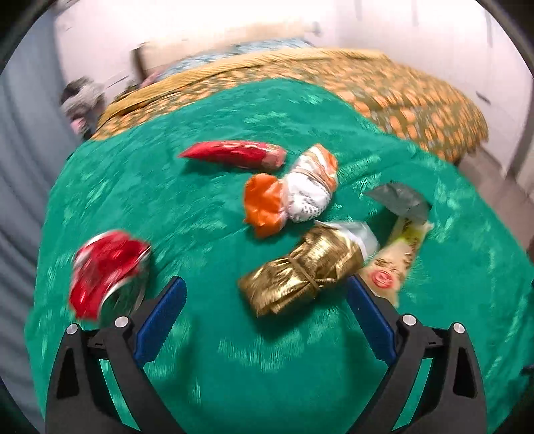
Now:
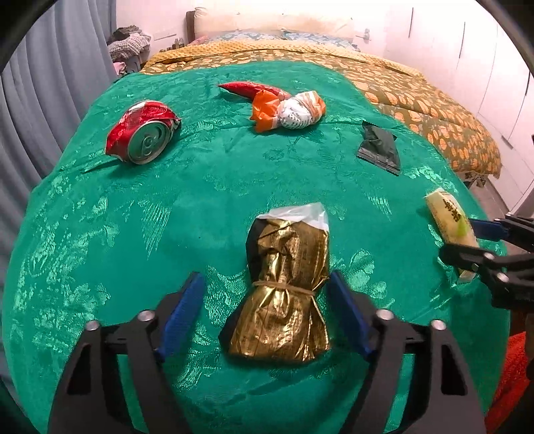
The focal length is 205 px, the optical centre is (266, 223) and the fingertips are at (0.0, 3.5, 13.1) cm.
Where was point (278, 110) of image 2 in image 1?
[283, 201]
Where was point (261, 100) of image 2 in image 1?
[255, 192]
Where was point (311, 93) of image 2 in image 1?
[318, 151]
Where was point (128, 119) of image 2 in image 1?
[87, 276]
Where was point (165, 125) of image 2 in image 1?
[133, 277]
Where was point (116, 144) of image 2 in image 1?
[84, 317]
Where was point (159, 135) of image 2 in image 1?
[131, 288]
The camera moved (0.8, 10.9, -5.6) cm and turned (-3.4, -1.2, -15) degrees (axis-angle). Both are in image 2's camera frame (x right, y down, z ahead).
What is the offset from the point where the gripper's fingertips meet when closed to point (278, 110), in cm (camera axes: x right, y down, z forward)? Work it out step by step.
In image 1: (283, 201)
Lens distortion: too large to triangulate
Depth by eye ≈ 21.2 cm
Right of the camera ≈ 1.3 cm
Down from the camera ≈ -13.1 cm
From the fingertips = (right, down, depth) − fingertips = (1.3, -13.1, 21.2) − (0.0, 3.5, 13.1) = (1.3, -16.6, 8.1) cm
Is that point where the fingertips would close? no
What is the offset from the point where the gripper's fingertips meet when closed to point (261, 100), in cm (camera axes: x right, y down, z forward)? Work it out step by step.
In image 1: (255, 192)
Lens distortion: too large to triangulate
Depth by eye ≈ 20.6 cm
Right of the camera ≈ -0.6 cm
Down from the camera ≈ -14.2 cm
From the fingertips = (right, down, depth) − fingertips = (-0.6, -14.2, 20.6) − (0.0, 3.5, 13.1) = (-0.6, -17.7, 7.5) cm
Is that point where the fingertips would close? no
